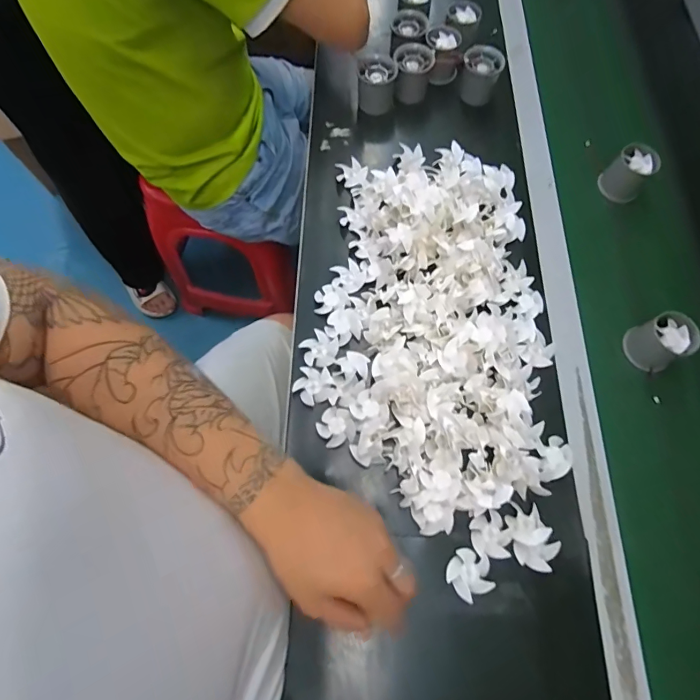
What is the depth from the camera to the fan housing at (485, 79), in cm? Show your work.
Edges: (481, 44), (481, 107)
Real size parallel to the image plane ≈ 9.3 cm
Size in the image = 107 − 44 = 63 px
Focal length ≈ 420 px
Distance = focal length × real size ÷ size in the image = 420 × 9.3 ÷ 63 = 62.0 cm
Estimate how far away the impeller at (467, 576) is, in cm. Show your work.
Edges: (456, 550), (491, 591)
Real size parallel to the image plane ≈ 5.1 cm
Size in the image = √((491 − 456)² + (591 − 550)²) = 54 px
Distance = focal length × real size ÷ size in the image = 420 × 5.1 ÷ 54 = 39.7 cm
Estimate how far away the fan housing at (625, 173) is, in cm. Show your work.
Edges: (651, 148), (605, 198)
Real size parallel to the image plane ≈ 9.2 cm
Size in the image = √((651 − 605)² + (198 − 148)²) = 68 px
Distance = focal length × real size ÷ size in the image = 420 × 9.2 ÷ 68 = 56.8 cm
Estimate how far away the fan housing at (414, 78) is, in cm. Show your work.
Edges: (412, 42), (417, 104)
Real size parallel to the image plane ≈ 9.1 cm
Size in the image = √((417 − 412)² + (104 − 42)²) = 62 px
Distance = focal length × real size ÷ size in the image = 420 × 9.1 ÷ 62 = 61.6 cm
